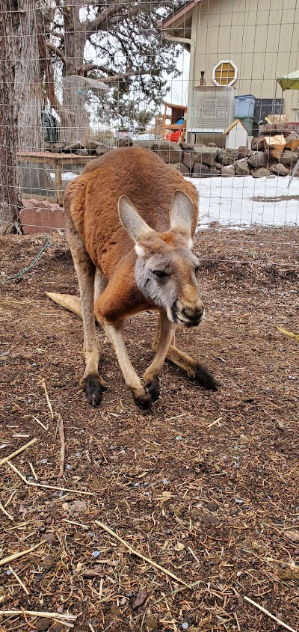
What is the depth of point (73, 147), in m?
7.480
